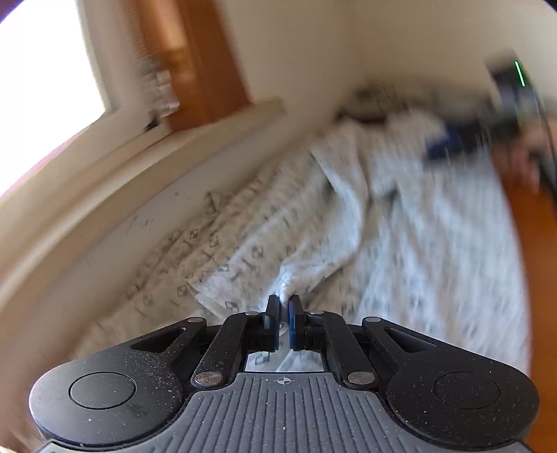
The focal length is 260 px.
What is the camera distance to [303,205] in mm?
267

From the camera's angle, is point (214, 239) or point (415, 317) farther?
point (214, 239)

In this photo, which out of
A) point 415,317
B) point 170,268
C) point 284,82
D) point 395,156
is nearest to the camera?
point 415,317

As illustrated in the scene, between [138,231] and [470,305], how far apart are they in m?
0.30

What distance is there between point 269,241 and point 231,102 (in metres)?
0.19

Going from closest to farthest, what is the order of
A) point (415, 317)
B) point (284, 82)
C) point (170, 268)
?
point (415, 317) < point (170, 268) < point (284, 82)

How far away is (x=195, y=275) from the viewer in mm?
214

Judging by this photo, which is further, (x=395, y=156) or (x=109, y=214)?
(x=395, y=156)

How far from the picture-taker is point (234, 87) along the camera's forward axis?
289 millimetres

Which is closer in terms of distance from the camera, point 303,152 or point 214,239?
point 214,239

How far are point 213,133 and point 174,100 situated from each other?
0.333 feet

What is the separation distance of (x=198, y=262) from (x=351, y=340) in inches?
7.14

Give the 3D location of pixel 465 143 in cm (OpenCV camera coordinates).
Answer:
(24.7, -12.4, 26.6)

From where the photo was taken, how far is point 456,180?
0.23 metres

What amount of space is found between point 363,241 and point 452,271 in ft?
0.26

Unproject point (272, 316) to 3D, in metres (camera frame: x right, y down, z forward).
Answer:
(-0.005, 0.033, 0.101)

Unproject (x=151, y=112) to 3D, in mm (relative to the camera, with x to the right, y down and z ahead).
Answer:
(-190, -178, 306)

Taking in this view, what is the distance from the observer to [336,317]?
0.310 ft

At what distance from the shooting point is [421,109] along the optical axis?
409mm

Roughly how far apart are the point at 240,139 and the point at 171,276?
20.7cm

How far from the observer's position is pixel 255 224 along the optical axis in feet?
0.83

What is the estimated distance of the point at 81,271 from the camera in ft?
0.63

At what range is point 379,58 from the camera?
59.9 centimetres
